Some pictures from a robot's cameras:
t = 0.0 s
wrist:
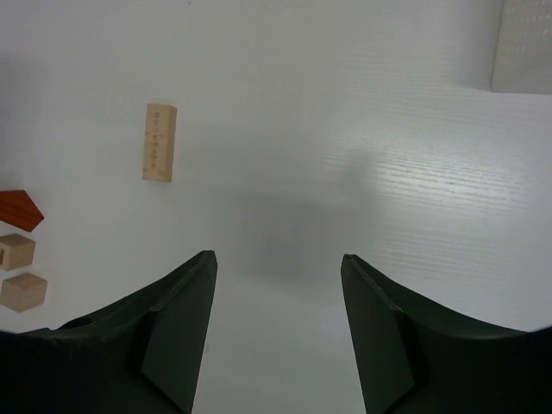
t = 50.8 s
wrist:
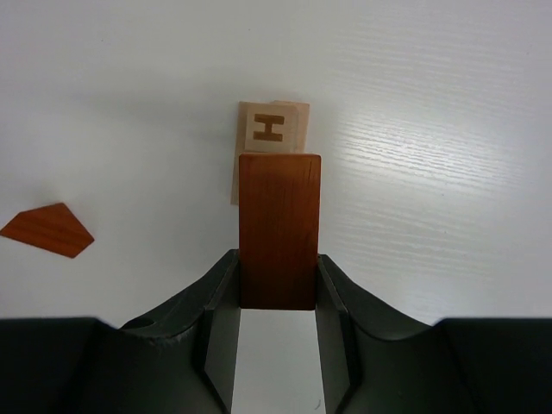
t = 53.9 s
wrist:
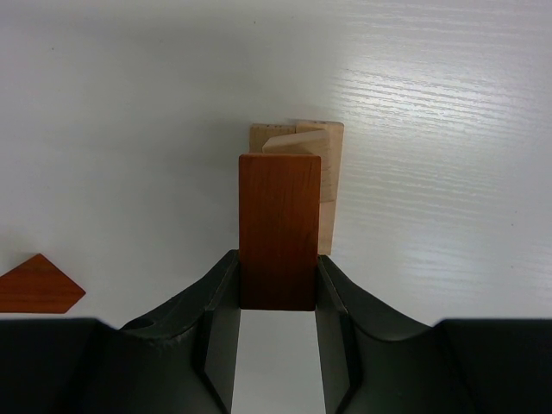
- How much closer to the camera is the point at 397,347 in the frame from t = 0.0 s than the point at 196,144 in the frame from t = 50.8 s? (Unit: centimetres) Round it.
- 18 cm.
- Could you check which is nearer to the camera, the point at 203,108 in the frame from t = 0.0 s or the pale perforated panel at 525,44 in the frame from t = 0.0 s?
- The pale perforated panel at 525,44 in the frame from t = 0.0 s.
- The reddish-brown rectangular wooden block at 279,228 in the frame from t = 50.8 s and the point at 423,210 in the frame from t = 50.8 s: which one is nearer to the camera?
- The reddish-brown rectangular wooden block at 279,228 in the frame from t = 50.8 s.
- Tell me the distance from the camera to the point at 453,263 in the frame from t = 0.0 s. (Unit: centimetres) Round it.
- Approximately 29 cm.
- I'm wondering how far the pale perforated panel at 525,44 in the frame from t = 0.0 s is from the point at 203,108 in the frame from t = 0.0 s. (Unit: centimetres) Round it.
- Approximately 26 cm.
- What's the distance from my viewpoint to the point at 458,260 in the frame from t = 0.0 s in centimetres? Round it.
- Approximately 29 cm.
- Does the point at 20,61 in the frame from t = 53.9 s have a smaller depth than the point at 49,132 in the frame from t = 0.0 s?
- Yes.
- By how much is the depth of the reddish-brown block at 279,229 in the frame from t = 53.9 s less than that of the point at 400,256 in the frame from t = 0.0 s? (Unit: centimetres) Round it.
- 17 cm.
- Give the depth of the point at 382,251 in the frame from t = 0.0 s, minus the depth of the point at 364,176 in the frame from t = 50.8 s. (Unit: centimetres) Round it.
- 5 cm.
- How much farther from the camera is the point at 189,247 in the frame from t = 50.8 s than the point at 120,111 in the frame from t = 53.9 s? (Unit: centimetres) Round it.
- 8 cm.
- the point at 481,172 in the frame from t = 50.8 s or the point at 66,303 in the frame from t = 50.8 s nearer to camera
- The point at 481,172 in the frame from t = 50.8 s.
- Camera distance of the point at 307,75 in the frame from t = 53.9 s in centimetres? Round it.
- Approximately 18 cm.
